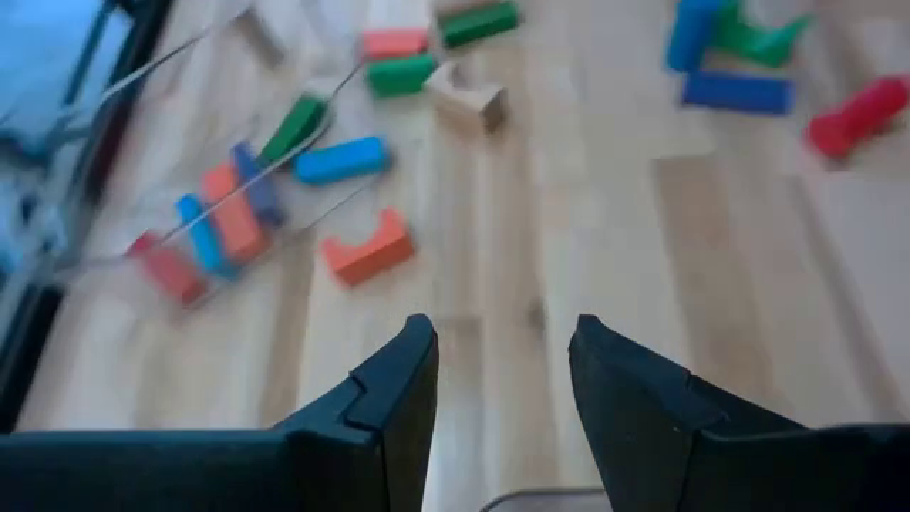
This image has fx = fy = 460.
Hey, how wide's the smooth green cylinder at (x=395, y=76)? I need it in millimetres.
28 mm, roughly.

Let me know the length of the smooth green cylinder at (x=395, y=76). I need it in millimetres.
I'd say 57 mm.

